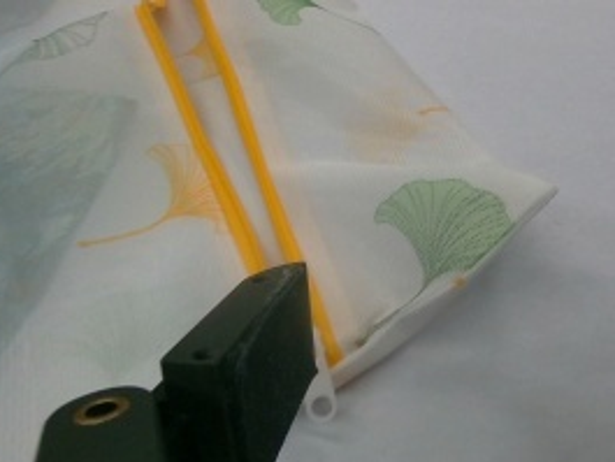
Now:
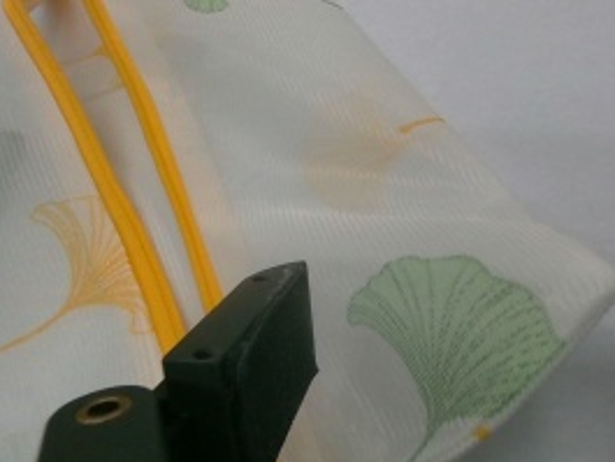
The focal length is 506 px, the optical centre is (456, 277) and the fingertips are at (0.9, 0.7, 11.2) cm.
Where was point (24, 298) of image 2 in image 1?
[137, 207]
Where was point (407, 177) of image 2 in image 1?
[421, 145]
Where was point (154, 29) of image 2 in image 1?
[244, 33]
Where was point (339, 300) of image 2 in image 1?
[369, 216]
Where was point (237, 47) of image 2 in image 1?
[305, 52]
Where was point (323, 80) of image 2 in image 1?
[366, 79]
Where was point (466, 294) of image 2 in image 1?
[454, 199]
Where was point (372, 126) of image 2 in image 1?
[398, 110]
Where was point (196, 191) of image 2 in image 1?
[267, 147]
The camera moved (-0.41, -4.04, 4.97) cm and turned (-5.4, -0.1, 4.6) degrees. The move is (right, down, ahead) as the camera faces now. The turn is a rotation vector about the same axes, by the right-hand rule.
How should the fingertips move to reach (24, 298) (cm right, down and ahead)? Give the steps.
Same point in image 1: (137, 207)
Lens distortion: small
Corrected for the turn = (137, 207) rotated by (5.4, 0.1, -4.6) degrees = (127, 184)
Disparity in y = 184 - 298 = -114 px
Pixels from centre = 184 - 277 = -93 px
Depth = (focal length * move down - pixels from centre * move ahead) / disparity = (506 * (-4.04) - (-93) * 4.97) / (-114) = (-2044.24 - (-462.21)) / (-114) = -1582.03 / (-114) = 13.9 cm
Right of the camera = (x - centre x) * depth / focal length = (24 - 456) * 13.9 / 506 = -11.9 cm
Down from the camera = (y - centre y) * depth / focal length = (298 - 277) * 13.9 / 506 = 0.6 cm
From the fingertips = (right, down, depth) - fingertips = (-11.9, 0.6, 13.9) - (0.9, 0.7, 11.2) = (-12.8, -0.1, 2.7) cm
Between the fingers? no
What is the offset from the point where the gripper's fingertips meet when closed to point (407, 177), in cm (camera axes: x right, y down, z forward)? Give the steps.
Same point in image 1: (421, 145)
Lens distortion: small
Corrected for the turn = (421, 145) rotated by (5.4, 0.1, -4.6) degrees = (408, 96)
Disparity in y = 96 - 177 = -81 px
Pixels from centre = 96 - 277 = -181 px
Depth = (focal length * move down - pixels from centre * move ahead) / disparity = (506 * (-4.04) - (-181) * 4.97) / (-81) = (-2044.24 - (-899.57)) / (-81) = -1144.67 / (-81) = 14.1 cm
Right of the camera = (x - centre x) * depth / focal length = (407 - 456) * 14.1 / 506 = -1.4 cm
Down from the camera = (y - centre y) * depth / focal length = (177 - 277) * 14.1 / 506 = -2.8 cm
From the fingertips = (right, down, depth) - fingertips = (-1.4, -2.8, 14.1) - (0.9, 0.7, 11.2) = (-2.3, -3.5, 2.9) cm
Between the fingers? no
